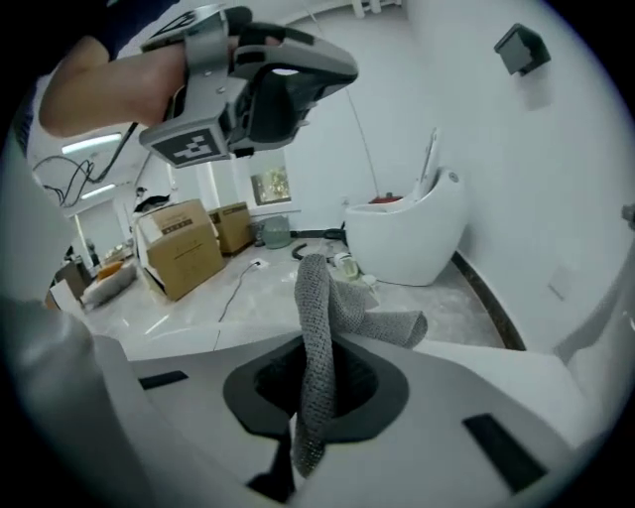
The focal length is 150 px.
Question: Roughly how far is pixel (302, 250) from the grey cloth at (316, 312) in the actual scene (inches)?
Answer: 58.4 inches

Question: Report the depth value at the grey cloth at (316, 312). Report lengths in inches.
Answer: 3.5 inches

Question: What's the distance from my viewpoint to pixel (295, 312) (inches)?
Answer: 31.3 inches

